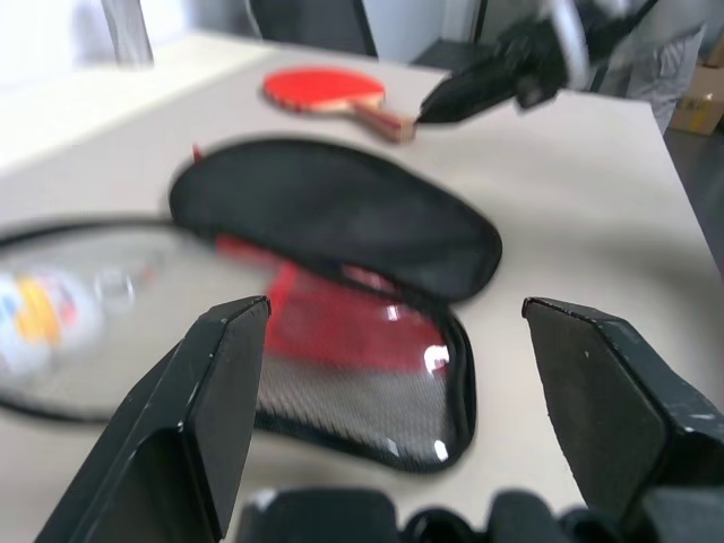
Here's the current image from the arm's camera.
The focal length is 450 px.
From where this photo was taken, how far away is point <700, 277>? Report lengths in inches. 13.0 inches.
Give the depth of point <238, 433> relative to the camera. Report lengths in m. 0.076 metres.
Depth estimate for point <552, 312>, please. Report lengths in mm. 91 millimetres.
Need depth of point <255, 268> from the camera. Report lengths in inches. 11.9 inches.
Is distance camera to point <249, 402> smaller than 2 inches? No.
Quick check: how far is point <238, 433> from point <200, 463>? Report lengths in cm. 1.4 centimetres.
